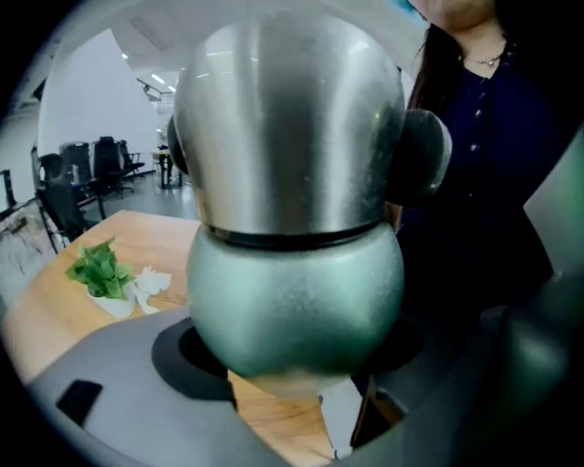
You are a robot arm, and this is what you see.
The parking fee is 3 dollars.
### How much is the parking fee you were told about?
The parking fee is 3 dollars.

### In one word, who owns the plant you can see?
Unknown

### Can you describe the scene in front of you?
A container with a shiny metal top and a pale green lower part is right in front of me, above a wooden table with a leafy green plant on it. A person in dark clothing stands to the right. Behind them is a room with black office chairs.

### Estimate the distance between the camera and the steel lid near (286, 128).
3.0 cm.

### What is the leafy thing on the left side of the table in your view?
A green potted plant

